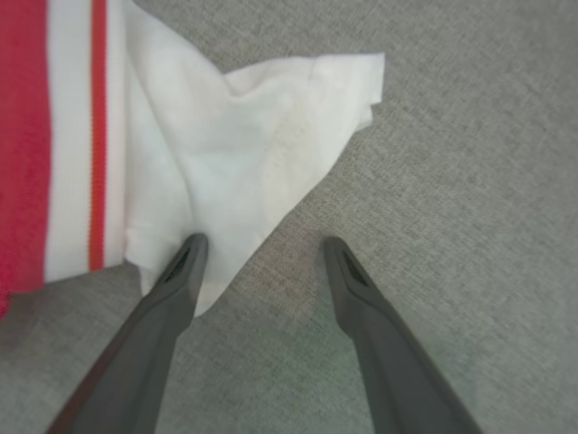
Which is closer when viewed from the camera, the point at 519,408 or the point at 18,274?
the point at 18,274

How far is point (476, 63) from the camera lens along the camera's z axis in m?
0.108

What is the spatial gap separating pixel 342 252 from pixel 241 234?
32 mm

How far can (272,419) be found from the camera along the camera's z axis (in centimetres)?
10.1

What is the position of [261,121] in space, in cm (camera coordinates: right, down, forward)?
(-0.9, -2.9, 9.0)

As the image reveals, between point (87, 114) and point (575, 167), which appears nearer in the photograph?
point (87, 114)

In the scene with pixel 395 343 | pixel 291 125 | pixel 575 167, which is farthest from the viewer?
pixel 575 167

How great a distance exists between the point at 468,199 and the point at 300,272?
0.207 feet

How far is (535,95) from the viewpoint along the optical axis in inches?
4.45

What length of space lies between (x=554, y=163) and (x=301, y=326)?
10.8 centimetres

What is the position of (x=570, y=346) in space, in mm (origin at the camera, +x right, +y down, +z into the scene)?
(106, 49, 119)

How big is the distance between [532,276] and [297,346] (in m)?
0.088

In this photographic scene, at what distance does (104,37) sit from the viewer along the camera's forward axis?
3.00 inches

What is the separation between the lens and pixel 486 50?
0.108m

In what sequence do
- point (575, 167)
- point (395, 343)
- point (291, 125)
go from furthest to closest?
point (575, 167) → point (291, 125) → point (395, 343)

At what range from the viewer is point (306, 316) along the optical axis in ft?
0.329

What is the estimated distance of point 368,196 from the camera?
0.101 meters

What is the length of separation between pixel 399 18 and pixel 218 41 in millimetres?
61

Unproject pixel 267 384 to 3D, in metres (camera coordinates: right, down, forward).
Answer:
(-0.008, 0.057, 0.100)

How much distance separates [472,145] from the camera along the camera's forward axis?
10.8 cm

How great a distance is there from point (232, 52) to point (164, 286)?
7.4 cm

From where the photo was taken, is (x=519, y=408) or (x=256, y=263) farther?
(x=519, y=408)

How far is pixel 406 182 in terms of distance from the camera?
0.104 meters
